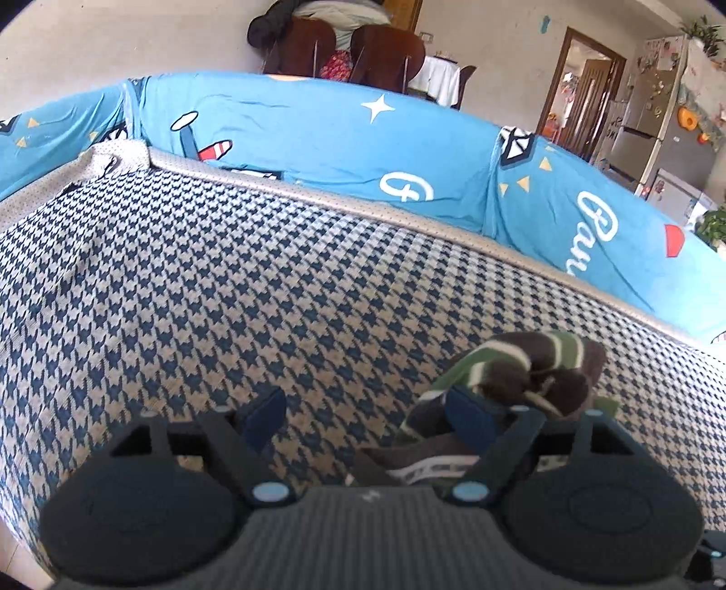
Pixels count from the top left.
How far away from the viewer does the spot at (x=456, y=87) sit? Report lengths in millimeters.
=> 1546 mm
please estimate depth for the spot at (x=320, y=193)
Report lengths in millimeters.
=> 461 mm
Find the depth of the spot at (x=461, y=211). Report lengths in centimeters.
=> 44.6 cm
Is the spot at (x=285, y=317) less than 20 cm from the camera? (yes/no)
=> no
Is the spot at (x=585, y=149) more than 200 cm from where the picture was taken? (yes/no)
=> yes
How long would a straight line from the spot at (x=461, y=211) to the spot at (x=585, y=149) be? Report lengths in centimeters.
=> 413.8 cm
